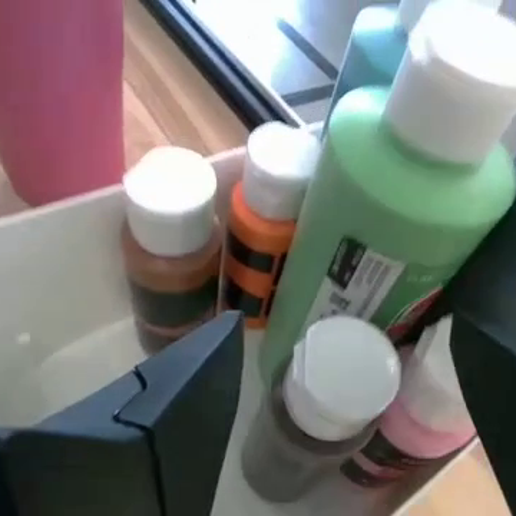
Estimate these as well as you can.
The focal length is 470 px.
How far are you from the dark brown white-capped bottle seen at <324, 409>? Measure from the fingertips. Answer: 20 mm
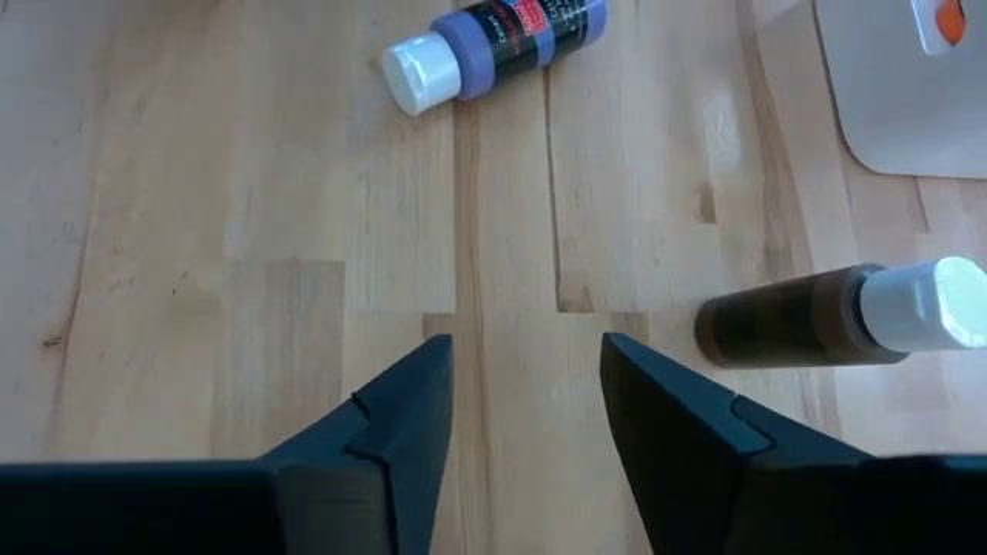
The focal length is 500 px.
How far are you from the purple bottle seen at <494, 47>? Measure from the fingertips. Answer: 139 mm
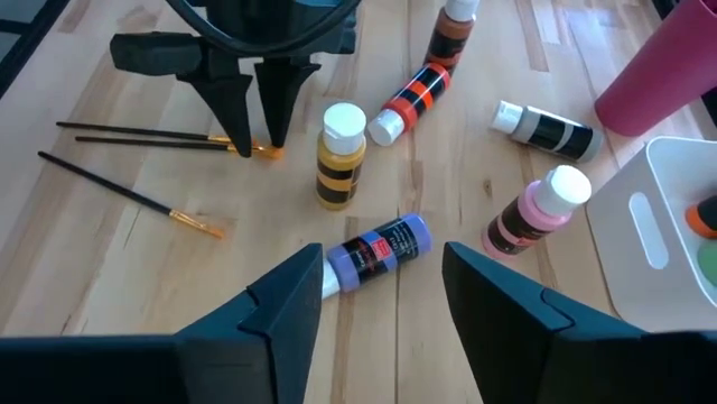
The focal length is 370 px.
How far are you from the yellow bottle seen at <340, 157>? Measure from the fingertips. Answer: 144 mm
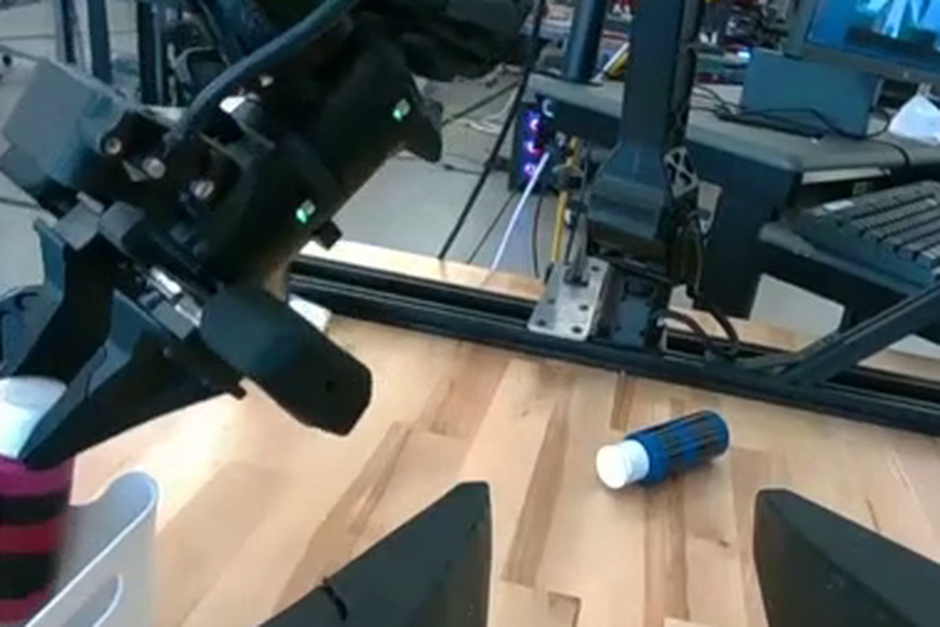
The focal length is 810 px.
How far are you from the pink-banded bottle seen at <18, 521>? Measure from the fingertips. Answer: 288 mm
